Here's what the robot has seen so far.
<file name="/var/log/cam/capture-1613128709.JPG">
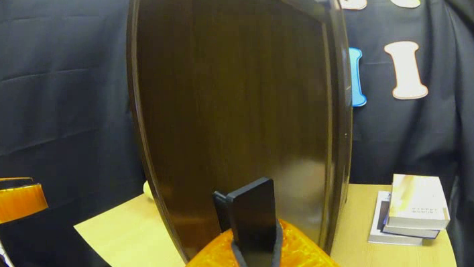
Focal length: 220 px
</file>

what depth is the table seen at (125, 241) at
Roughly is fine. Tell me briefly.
Roughly 21 inches from the viewpoint.
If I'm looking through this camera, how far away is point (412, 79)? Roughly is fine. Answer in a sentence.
It's roughly 27 inches from the lens.
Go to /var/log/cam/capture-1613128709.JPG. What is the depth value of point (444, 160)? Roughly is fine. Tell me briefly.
Estimated at 24 inches.
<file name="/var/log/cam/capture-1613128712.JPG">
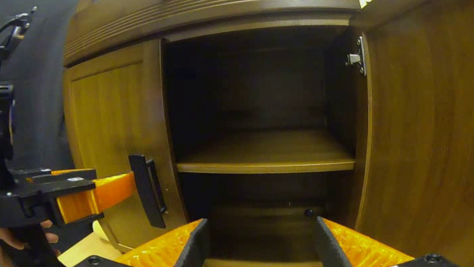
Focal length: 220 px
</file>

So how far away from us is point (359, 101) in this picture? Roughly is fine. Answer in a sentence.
It's roughly 10 inches from the lens.
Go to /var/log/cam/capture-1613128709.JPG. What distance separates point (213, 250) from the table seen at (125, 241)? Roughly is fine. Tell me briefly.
Around 25 inches, point to point.
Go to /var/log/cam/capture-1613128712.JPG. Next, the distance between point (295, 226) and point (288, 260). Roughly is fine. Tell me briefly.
About 6 inches, straight-line.
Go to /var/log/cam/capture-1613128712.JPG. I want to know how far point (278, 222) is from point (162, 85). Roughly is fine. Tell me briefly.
Approximately 20 inches.
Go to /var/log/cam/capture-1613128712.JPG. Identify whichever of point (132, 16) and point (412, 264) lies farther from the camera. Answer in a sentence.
Point (132, 16) is farther.
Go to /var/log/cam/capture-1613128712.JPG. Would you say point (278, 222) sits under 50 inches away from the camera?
yep
